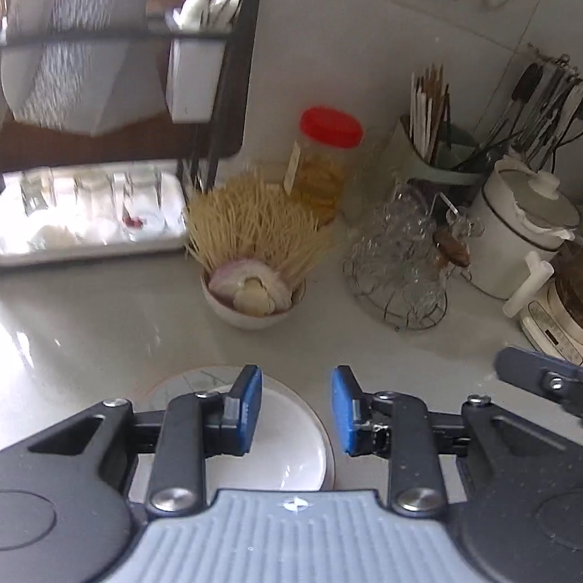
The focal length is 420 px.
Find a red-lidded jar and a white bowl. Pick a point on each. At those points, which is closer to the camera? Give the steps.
Red-lidded jar: at (319, 171), depth ~ 58.7 cm
White bowl: at (232, 317), depth ~ 43.1 cm
Depths: 43.1 < 58.7
Closer to the camera: white bowl
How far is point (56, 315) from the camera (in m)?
0.419
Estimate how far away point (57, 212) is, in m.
0.489
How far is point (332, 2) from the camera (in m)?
0.469
